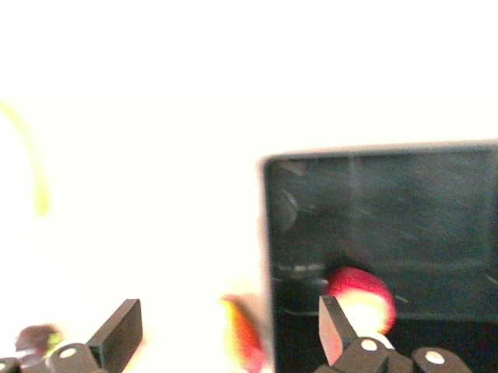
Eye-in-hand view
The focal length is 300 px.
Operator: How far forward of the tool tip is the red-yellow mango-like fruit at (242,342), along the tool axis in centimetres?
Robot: 21.6 cm or so.
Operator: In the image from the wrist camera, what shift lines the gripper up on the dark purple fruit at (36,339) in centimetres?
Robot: I'd say 31.0 cm left and 18.4 cm down.
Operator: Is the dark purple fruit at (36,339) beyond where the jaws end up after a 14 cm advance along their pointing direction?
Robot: yes
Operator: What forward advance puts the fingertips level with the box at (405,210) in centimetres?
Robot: Something like 18.1 cm.
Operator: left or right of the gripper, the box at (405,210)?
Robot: The box at (405,210)? right.
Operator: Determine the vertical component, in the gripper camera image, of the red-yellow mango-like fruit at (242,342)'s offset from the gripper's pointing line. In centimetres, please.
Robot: Target offset 15.7 cm down.
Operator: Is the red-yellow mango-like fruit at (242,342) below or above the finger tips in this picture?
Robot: The red-yellow mango-like fruit at (242,342) appears below the finger tips in the picture.
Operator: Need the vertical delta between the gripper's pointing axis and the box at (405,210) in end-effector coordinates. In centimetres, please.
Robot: You need 2.3 cm up.
